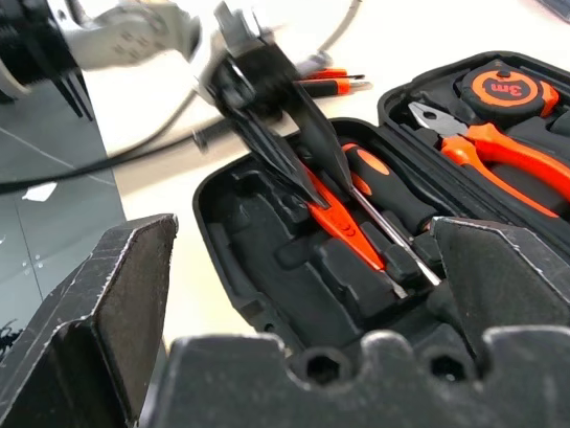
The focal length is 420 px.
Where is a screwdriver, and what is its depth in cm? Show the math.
Location: (373, 178)
Edges: (371, 201), (395, 174)
Size in pixels = √((395 - 371)² + (201 - 174)²) = 36 px
Real size ≈ 2.2 cm
Depth = focal length · real size / size in pixels = 420 · 2.2 / 36 = 25.7 cm
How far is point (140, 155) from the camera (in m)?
0.34
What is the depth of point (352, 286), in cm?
21.8
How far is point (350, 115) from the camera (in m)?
0.33
